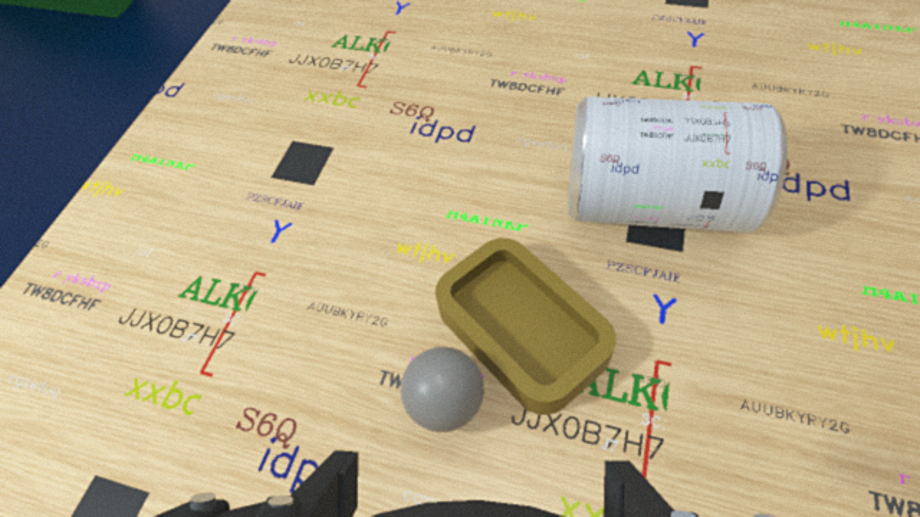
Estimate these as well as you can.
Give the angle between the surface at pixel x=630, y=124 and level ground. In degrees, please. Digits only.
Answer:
8
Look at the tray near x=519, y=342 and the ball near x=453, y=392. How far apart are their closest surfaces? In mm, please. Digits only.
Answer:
8
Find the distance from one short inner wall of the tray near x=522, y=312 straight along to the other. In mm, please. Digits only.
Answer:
80
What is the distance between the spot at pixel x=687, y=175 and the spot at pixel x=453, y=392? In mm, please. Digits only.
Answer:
169
